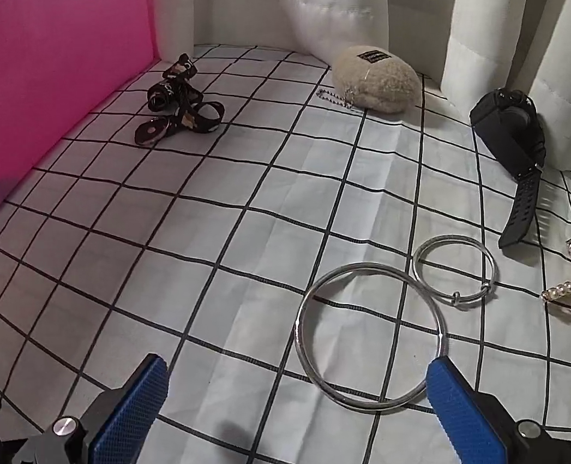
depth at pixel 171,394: 13.0cm
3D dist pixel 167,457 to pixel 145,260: 10.2cm
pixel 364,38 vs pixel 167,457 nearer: Pixel 167,457
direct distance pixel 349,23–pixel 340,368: 26.9cm
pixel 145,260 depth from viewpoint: 17.2cm
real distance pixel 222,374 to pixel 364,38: 27.9cm
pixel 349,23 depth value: 24.8cm
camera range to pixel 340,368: 13.8cm
